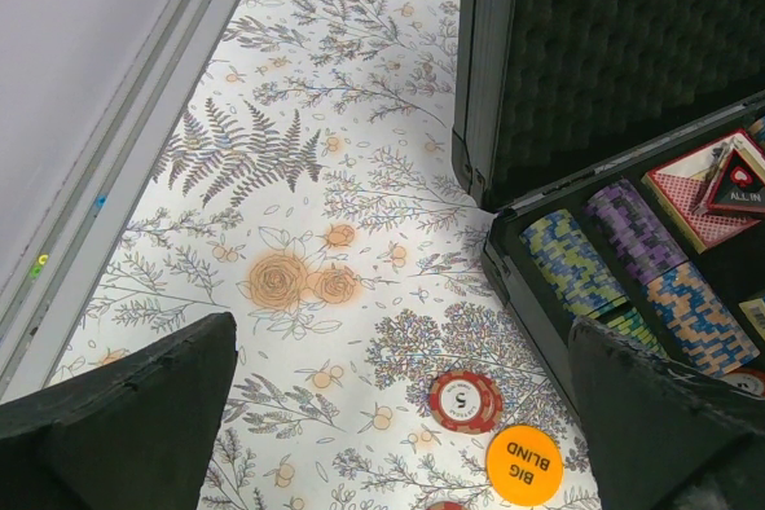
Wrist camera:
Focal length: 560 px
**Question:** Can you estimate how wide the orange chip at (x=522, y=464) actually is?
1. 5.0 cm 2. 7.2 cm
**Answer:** 1

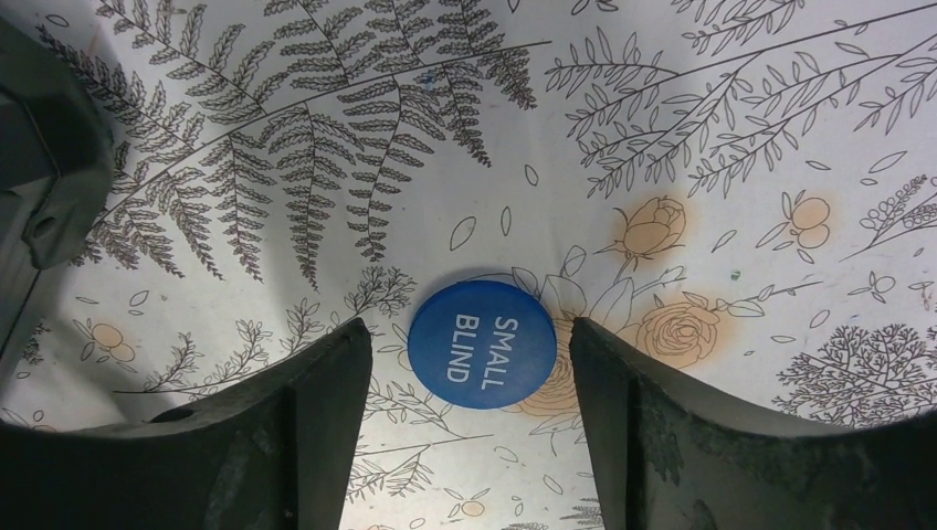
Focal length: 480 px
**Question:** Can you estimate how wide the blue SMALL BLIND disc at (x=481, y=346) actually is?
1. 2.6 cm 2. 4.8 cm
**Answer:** 2

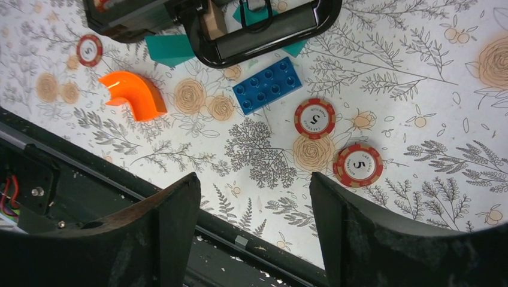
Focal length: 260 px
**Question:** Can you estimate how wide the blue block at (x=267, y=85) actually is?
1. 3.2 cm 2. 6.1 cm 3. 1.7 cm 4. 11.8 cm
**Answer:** 1

